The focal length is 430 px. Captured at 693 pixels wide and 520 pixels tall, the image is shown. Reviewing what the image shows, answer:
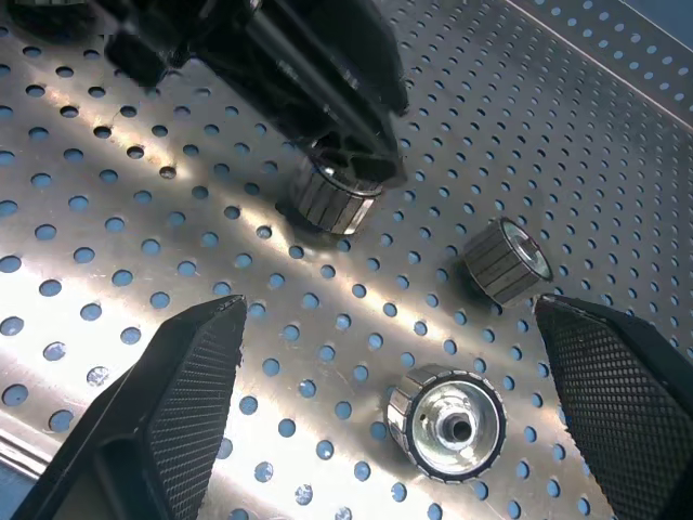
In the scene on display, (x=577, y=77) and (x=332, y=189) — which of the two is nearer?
(x=332, y=189)

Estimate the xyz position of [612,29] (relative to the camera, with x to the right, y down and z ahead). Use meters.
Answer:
(0.230, -0.197, 0.359)

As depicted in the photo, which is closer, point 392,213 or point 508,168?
point 392,213

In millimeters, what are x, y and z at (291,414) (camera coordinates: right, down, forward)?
(-18, 57, 159)

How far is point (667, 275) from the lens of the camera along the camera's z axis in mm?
283

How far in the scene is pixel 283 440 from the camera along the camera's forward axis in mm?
154

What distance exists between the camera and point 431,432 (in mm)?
154

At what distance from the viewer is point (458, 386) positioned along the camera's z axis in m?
0.160

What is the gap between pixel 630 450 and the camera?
0.229ft

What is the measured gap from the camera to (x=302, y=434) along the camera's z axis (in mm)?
157

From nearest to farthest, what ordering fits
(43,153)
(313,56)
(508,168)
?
(313,56)
(43,153)
(508,168)

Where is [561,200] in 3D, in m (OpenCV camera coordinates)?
(0.143, -0.039, 0.275)

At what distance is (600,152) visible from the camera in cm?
31.8

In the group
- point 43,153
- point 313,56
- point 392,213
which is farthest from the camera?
point 392,213

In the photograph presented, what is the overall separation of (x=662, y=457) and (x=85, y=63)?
23.8cm

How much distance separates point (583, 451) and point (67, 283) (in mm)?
161

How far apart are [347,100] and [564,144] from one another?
239 mm

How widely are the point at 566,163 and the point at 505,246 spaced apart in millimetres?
148

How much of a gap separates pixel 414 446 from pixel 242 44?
0.138 m

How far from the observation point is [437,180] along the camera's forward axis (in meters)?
0.241

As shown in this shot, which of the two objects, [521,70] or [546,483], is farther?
[521,70]

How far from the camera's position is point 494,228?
0.201 meters

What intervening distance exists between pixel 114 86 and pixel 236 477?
0.172 m
